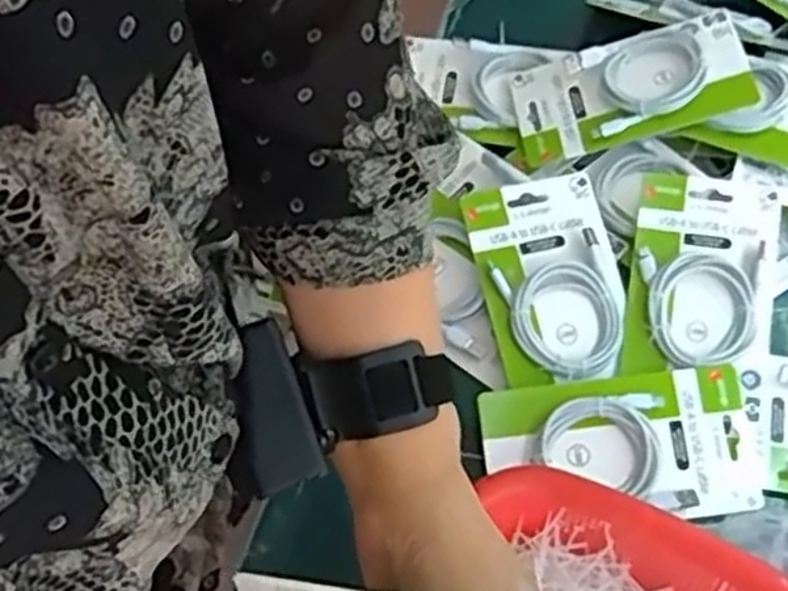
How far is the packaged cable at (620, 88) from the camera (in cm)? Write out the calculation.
Edges: (517, 124), (746, 54)
True size ≈ 19.0 cm
Size in the image = √((746 − 517)² + (124 − 54)²) = 239 px
Focal length ≈ 930 px
Distance = focal length × true size / size in the image = 930 × 19.0 / 239 = 73.9 cm
